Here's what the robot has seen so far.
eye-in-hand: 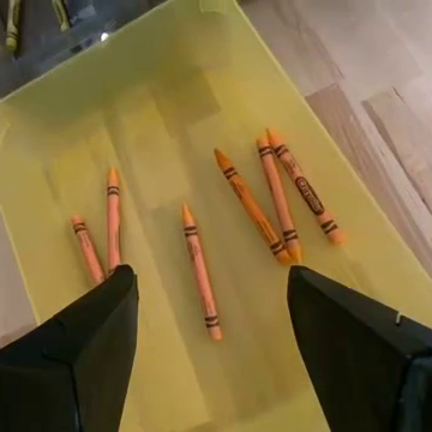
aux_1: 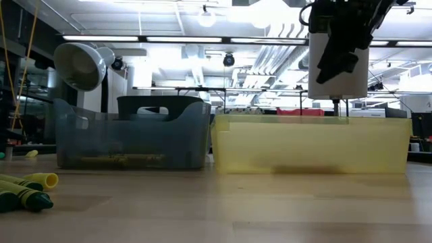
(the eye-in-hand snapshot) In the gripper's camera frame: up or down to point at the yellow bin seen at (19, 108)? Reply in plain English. The gripper should go up.
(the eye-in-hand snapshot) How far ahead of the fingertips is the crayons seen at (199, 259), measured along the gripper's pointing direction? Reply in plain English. Something like 141 millimetres.
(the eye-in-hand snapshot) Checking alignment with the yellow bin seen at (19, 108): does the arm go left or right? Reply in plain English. Easy: left.
